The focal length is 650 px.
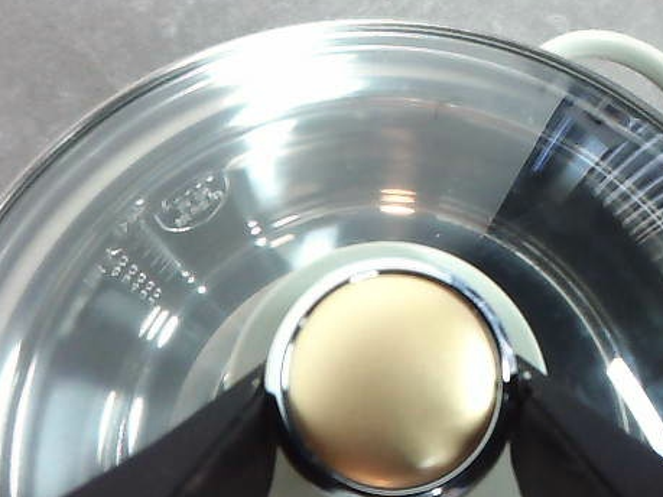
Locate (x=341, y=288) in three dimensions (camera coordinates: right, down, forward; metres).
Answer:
(0.002, 0.007, 0.115)

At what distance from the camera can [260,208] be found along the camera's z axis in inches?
9.33

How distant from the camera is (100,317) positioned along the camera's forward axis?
214 millimetres

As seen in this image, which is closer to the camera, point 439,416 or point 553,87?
point 439,416

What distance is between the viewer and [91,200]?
0.649 ft

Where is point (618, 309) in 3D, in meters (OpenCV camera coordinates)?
(0.105, 0.022, 0.232)

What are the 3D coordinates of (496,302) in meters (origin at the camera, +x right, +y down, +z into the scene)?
(0.032, 0.011, 0.125)

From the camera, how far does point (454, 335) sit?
0.110 m

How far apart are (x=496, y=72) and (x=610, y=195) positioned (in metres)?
0.055

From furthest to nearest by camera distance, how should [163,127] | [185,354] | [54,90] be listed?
[54,90] → [185,354] → [163,127]

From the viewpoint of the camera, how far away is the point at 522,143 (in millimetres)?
216

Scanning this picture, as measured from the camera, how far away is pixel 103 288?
0.212 metres

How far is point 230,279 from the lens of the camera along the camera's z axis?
0.830ft

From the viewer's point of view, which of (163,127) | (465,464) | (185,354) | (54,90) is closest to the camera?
(465,464)

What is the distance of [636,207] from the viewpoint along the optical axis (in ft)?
0.671

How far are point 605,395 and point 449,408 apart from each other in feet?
0.535

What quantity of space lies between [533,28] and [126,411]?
0.974 ft

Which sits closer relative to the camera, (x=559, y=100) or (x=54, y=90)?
(x=559, y=100)

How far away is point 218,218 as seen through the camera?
23.2cm

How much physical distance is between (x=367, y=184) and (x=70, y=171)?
9.8 centimetres

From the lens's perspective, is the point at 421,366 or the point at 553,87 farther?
the point at 553,87

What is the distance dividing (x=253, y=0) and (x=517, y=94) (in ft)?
0.756

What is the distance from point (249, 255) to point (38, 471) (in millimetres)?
97
